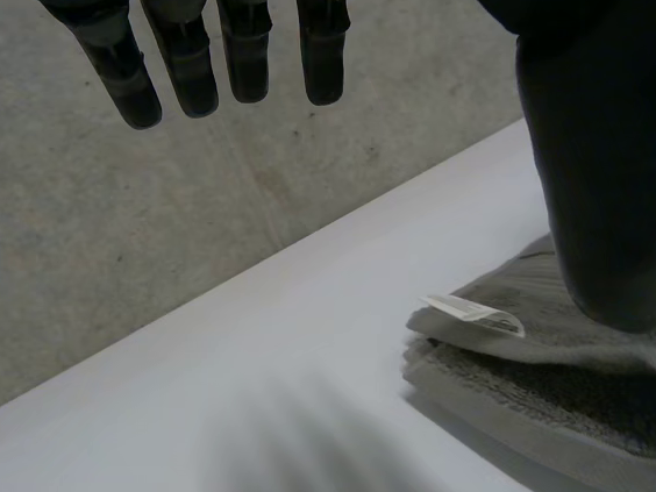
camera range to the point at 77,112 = 578 mm
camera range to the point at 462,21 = 800 mm
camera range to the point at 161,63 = 609 mm
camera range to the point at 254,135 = 675 mm
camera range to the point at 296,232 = 721 mm
